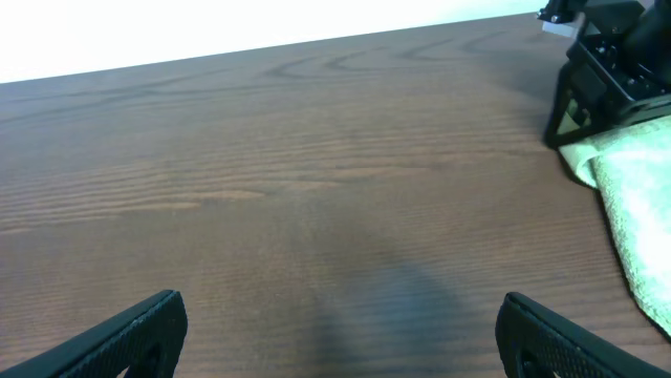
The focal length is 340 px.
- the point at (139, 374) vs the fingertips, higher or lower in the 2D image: lower
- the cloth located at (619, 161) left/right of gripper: right
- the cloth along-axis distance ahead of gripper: 198mm
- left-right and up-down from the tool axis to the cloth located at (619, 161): right 239mm, down 32mm
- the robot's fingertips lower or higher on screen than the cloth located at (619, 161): lower
